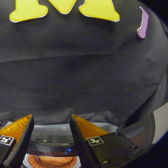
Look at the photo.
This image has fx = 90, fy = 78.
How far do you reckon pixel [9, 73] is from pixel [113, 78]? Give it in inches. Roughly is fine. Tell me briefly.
Approximately 23 inches.
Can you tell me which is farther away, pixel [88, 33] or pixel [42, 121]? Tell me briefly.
I'd go with pixel [42, 121].
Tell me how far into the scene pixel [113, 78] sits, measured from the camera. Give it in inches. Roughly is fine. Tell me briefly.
22 inches from the camera.
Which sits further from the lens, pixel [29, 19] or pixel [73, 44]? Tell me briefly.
I think pixel [73, 44].
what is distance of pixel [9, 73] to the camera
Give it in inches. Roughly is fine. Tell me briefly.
Depth: 12 inches.
